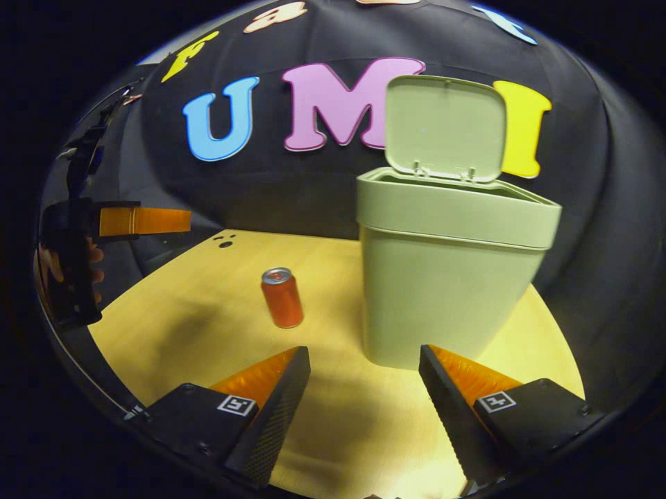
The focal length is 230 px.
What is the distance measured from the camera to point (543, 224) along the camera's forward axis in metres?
0.122

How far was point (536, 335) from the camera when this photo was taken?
252 millimetres

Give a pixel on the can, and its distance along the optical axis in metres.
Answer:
(282, 296), 0.353 metres

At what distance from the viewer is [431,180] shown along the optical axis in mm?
299

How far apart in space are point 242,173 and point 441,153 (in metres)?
0.596

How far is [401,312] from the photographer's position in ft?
0.717

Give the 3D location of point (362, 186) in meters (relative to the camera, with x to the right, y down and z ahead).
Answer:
(0.023, -0.059, 0.177)

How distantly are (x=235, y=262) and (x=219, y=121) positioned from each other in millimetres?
513

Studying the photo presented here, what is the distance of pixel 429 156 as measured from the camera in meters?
0.294

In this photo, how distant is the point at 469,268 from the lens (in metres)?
0.165

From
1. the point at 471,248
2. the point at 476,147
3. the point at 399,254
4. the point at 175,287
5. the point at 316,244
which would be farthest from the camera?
the point at 316,244

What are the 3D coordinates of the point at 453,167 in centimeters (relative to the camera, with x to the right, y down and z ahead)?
(18.1, -14.8, 28.9)

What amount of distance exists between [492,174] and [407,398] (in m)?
0.400

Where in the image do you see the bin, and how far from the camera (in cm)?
(447, 277), 17.8 cm

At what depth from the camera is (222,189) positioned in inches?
28.24

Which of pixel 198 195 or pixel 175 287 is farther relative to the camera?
pixel 198 195

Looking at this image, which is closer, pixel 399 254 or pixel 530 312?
pixel 399 254

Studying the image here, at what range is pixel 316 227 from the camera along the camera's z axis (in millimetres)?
728

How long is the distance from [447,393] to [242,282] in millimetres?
558
